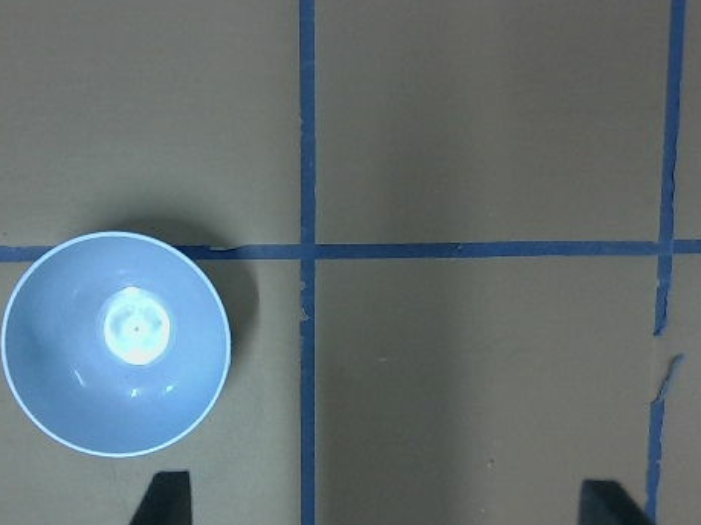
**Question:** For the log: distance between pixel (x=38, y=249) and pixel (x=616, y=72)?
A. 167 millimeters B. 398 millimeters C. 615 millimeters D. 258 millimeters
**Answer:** B

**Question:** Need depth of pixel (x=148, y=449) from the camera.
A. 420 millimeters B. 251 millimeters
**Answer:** A

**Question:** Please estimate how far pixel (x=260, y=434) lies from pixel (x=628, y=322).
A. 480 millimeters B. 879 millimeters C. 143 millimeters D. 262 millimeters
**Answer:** D

